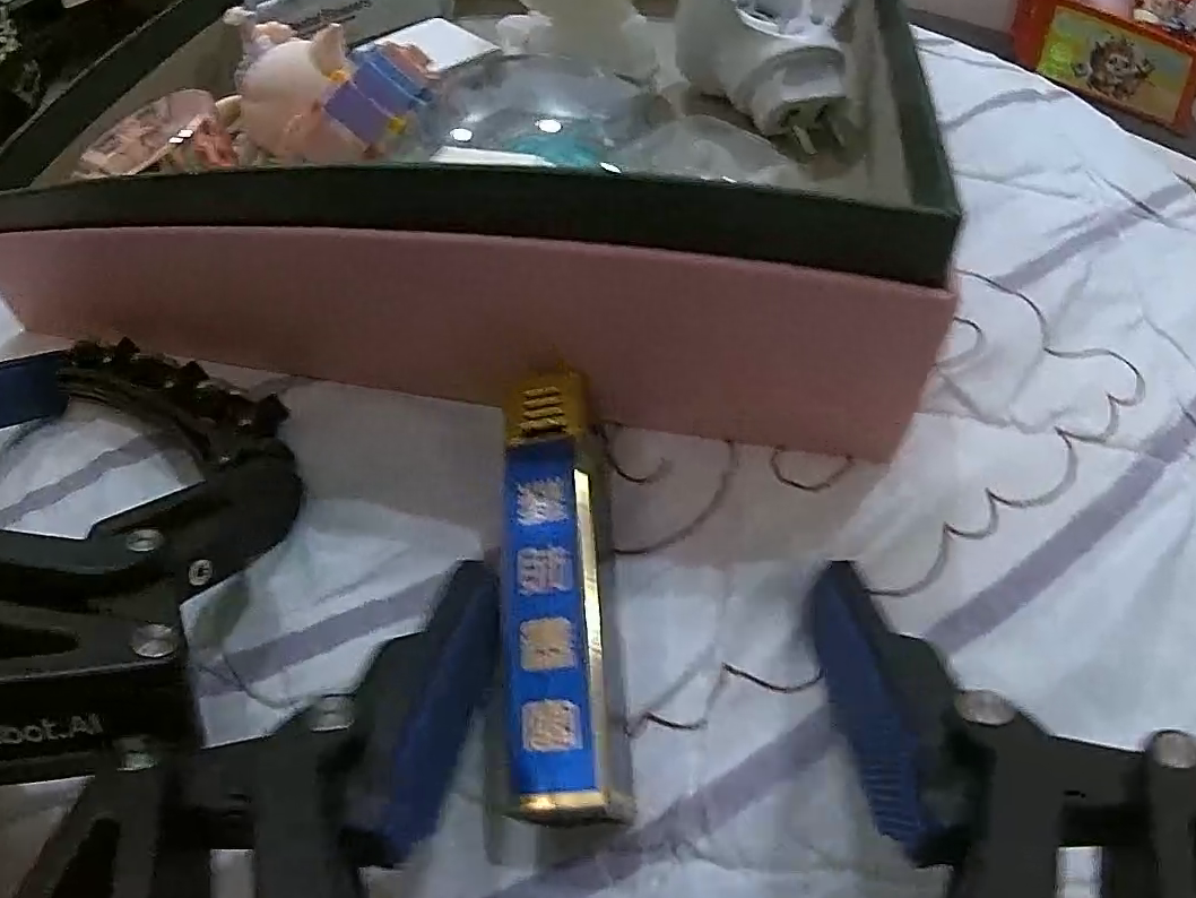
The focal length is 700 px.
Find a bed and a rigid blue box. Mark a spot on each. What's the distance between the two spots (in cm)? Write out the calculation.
Bed: at (1175, 489), depth ≈ 12.4 cm
Rigid blue box: at (559, 613), depth ≈ 10.1 cm
Offset across the image ≈ 13.2 cm
Depth offset = 12.4 - 10.1 = 2.3 cm
Distance = sqrt(offset across the image^2 + depth offset^2) = sqrt(13.2^2 + 2.3^2) = 13.4 cm
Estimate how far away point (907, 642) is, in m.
0.09
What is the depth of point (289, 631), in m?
0.11
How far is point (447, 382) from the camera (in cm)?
14.3
